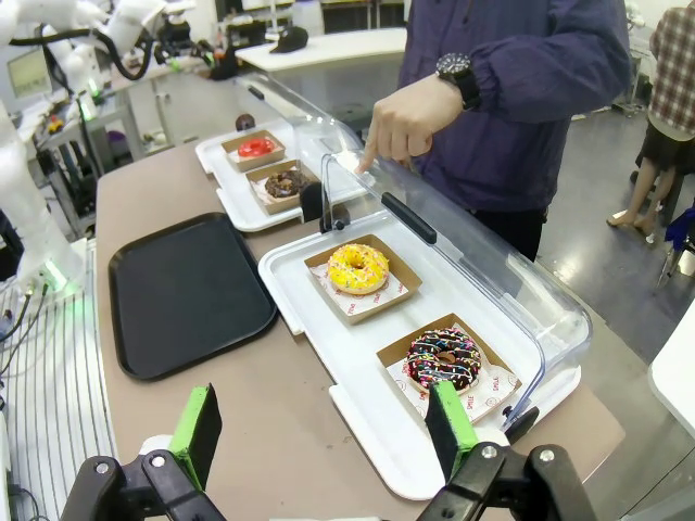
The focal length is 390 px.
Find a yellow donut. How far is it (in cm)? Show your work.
Pixel: (358, 268)
Opposite edges: (328, 269), (388, 269)
Apparent span = 388 - 328 = 60 px
True span ≈ 9.0 cm
Distance from the camera = focal length × true span / apparent span = 390 × 9.0 / 60 = 58.5 cm
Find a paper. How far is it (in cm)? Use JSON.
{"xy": [495, 384], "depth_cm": 43.8}
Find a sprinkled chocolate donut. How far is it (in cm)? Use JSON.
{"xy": [445, 353], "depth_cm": 46.7}
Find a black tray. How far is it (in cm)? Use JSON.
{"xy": [189, 293], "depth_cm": 61.2}
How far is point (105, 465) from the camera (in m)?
0.08
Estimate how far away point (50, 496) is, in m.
0.46
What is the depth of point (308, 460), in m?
0.41
